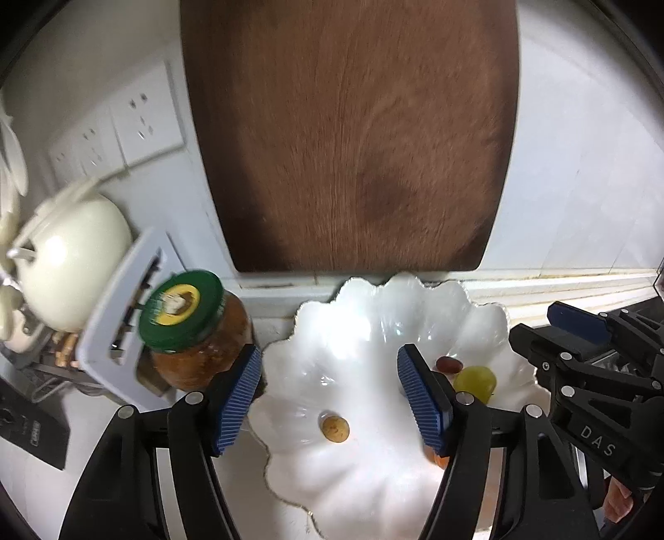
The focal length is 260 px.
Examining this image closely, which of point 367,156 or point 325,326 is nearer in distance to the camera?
point 367,156

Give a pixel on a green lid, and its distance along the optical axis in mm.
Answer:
[183,308], 173 mm

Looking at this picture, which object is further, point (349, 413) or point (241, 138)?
point (349, 413)

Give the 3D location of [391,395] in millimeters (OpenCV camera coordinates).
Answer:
(67, 122, 250)

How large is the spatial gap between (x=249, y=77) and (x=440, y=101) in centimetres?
14.2

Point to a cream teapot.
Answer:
[71,258]

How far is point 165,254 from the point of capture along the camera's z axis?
0.249 metres

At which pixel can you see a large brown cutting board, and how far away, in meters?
(353, 146), 0.175 meters

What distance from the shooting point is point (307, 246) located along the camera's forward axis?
242mm

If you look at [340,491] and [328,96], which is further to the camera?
[340,491]

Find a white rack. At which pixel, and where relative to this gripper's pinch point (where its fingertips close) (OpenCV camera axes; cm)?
(120, 316), offset (-17.7, -0.5, 3.3)

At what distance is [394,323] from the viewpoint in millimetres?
296

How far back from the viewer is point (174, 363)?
0.166m

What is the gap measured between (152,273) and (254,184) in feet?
0.489

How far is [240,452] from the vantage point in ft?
0.709

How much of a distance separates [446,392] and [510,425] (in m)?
0.029

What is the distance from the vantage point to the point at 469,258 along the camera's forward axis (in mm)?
238

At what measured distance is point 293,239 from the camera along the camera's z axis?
237mm

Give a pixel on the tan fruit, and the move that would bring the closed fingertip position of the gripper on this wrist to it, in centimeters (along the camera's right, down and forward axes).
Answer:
[335,429], offset (0.6, 10.1, 7.7)

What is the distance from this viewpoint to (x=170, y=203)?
0.239m

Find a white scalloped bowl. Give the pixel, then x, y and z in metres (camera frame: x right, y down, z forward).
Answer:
(353, 332), at (0.028, 0.058, 0.284)

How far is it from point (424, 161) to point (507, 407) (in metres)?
0.256

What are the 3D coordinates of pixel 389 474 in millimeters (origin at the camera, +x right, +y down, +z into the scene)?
(57, 182, 187)
